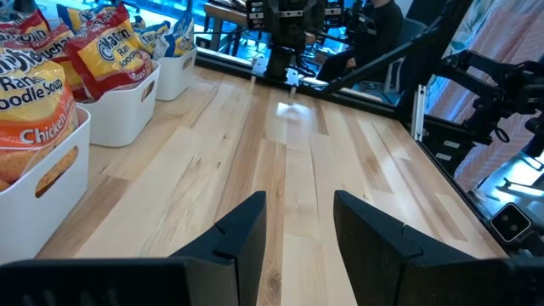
Pick the nearer of the spot at [344, 131] and the spot at [406, 287].
Answer: the spot at [406, 287]
What's the distance between the spot at [344, 131] and the spot at [496, 232]?
Answer: about 32.5 cm
Distance from camera: which is greater, the spot at [297, 164] or the spot at [505, 107]?
Answer: the spot at [505, 107]
is the spot at [146, 245] further away than 20 cm from cam
Answer: yep
Report the depth value at the spot at [496, 232].
Answer: about 41.2 cm
